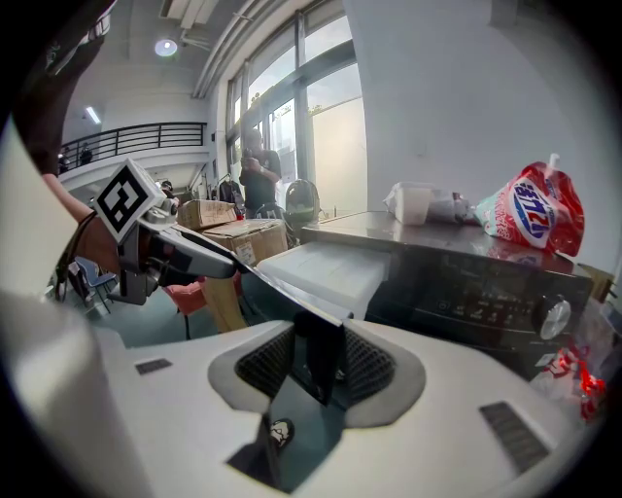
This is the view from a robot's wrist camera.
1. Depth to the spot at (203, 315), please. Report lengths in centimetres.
It's roughly 106.7 centimetres from the lens.
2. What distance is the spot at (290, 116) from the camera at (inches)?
About 63.4 inches.
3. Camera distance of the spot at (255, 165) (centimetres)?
It's 134.5 centimetres away.
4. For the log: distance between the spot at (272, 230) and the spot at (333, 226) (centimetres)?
Best guess: 46.0 centimetres.
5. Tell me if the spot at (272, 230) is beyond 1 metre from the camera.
no
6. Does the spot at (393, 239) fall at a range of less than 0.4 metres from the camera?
yes
